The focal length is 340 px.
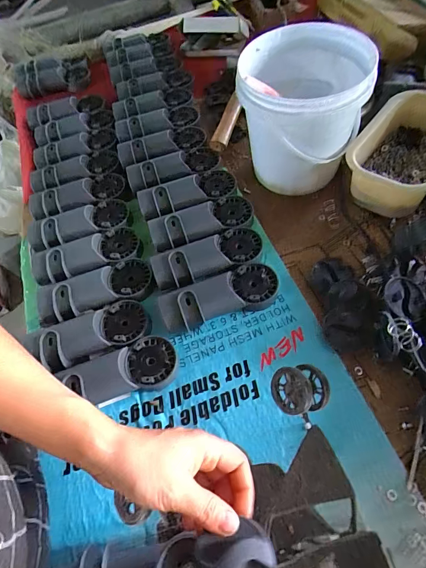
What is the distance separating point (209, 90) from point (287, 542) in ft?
2.674

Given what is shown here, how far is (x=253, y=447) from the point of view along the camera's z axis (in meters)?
0.386

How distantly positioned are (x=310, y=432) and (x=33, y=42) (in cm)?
125.2

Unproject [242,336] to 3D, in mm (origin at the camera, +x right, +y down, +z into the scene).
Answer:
(40, 70, 454)

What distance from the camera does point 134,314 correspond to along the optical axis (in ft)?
1.556

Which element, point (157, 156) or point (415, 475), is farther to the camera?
point (157, 156)

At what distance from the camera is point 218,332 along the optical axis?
461mm

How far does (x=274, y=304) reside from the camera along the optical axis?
47.0 cm

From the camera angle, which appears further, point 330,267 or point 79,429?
point 330,267

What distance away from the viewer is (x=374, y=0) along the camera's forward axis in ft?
2.202

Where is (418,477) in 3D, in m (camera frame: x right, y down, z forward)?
(0.215, 0.203, 0.355)

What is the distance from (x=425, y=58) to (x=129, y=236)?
0.665m

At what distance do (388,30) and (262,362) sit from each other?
68.5cm

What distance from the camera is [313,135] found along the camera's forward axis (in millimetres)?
450

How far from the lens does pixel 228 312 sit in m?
0.460

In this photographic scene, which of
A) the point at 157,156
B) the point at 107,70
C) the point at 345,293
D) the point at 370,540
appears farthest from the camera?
the point at 107,70

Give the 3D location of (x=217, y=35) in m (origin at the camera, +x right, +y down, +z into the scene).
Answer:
(0.011, -0.593, 0.811)

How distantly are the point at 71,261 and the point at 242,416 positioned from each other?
33.1 cm

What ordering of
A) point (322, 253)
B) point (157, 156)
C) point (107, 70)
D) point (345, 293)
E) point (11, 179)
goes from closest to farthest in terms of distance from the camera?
point (345, 293), point (322, 253), point (157, 156), point (107, 70), point (11, 179)

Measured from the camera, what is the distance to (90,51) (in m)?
0.871

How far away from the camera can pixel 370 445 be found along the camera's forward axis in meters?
0.374

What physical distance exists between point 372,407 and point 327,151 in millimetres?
343

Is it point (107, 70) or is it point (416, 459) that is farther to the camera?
point (107, 70)
